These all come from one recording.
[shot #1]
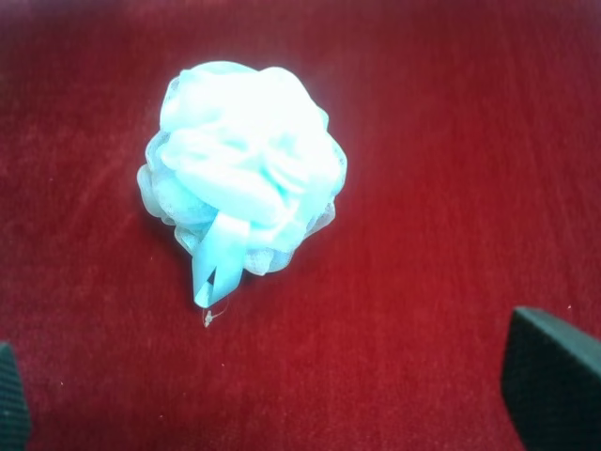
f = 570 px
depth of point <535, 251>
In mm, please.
414
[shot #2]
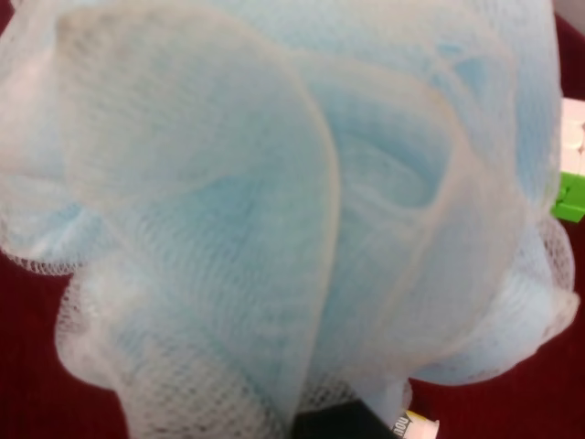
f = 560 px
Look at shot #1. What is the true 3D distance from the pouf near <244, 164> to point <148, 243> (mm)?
132
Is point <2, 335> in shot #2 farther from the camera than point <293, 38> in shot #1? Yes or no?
no
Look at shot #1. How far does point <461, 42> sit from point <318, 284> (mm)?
283
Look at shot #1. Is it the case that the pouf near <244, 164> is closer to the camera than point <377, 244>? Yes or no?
yes
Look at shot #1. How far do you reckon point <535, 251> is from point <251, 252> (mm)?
206
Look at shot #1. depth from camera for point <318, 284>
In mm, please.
404
